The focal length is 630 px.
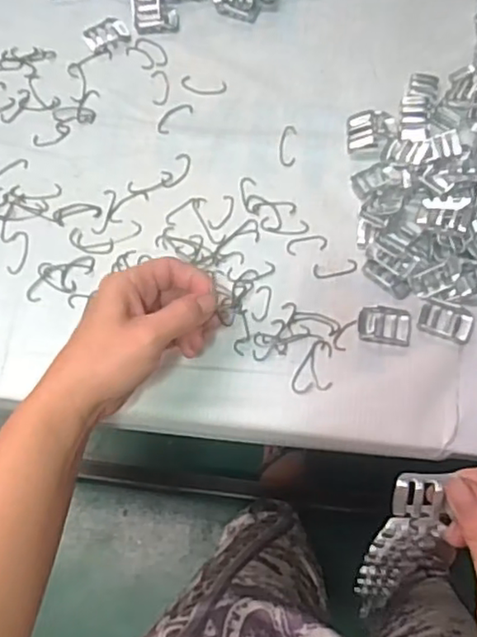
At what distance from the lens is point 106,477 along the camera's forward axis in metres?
1.138

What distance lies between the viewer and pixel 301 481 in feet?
3.559

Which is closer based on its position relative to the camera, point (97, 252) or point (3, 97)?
point (97, 252)

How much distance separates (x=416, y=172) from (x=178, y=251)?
197 millimetres

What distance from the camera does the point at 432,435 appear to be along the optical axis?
428mm

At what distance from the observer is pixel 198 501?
1205 mm

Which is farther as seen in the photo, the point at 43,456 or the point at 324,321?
the point at 324,321

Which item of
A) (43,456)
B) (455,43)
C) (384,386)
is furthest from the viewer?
(455,43)

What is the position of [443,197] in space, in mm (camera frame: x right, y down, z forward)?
(150, -88, 454)

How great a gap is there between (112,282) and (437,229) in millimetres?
234

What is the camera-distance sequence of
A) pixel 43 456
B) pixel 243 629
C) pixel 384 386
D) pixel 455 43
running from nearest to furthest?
1. pixel 43 456
2. pixel 384 386
3. pixel 243 629
4. pixel 455 43

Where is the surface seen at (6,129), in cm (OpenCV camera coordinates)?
(-19.9, -16.2, 55.0)

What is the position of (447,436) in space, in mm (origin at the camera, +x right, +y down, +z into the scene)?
(143, 81, 427)

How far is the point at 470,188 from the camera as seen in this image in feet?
1.529

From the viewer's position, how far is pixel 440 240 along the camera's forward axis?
0.458m

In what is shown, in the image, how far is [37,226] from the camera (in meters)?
0.513

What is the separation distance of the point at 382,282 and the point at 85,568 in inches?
37.17

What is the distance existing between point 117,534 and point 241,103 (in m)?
0.906

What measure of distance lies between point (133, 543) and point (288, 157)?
2.933ft

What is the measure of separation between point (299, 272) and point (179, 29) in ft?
0.882

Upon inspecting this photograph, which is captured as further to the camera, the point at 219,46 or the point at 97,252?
the point at 219,46

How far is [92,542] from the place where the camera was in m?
1.192

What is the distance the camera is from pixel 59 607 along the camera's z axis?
1157 millimetres
